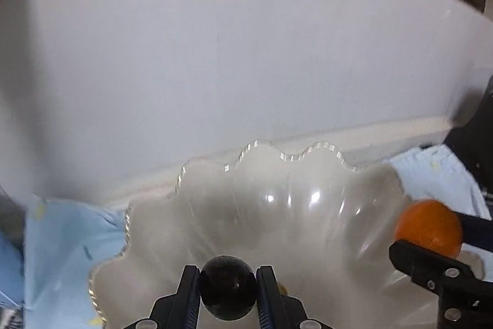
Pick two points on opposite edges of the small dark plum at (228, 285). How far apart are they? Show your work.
Actual span ~ 2.8 cm
Opposite edges: (228, 255), (228, 320)
Apparent span = 320 - 255 = 65 px
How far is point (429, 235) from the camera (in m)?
0.12
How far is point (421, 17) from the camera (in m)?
0.20
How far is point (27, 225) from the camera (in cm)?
20.7
